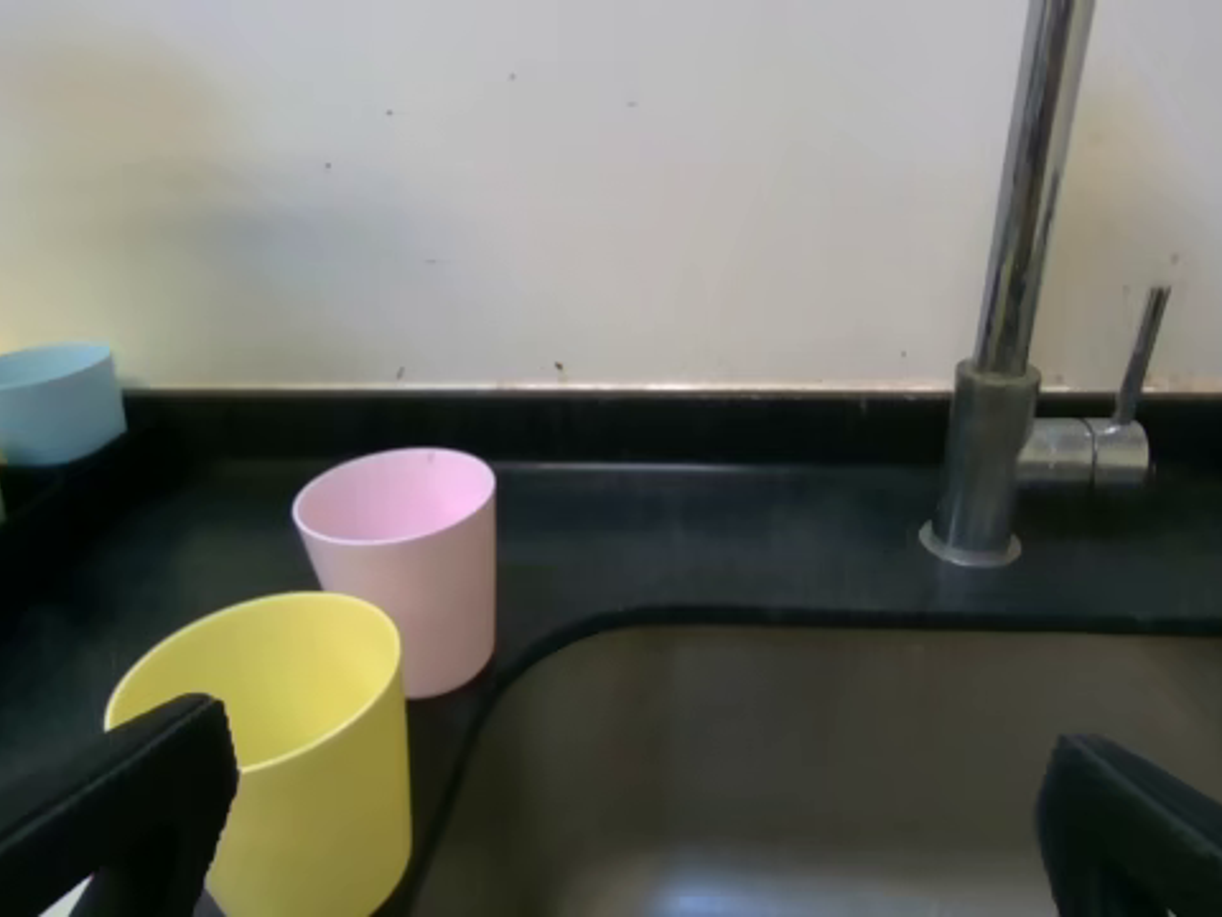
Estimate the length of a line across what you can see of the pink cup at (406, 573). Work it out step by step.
Real size ≈ 6.7 cm
Endpoints: (316, 573), (495, 573)
Size in pixels = 495 - 316 = 179 px
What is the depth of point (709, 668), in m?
0.38
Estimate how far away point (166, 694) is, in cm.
24.1
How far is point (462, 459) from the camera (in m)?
0.35
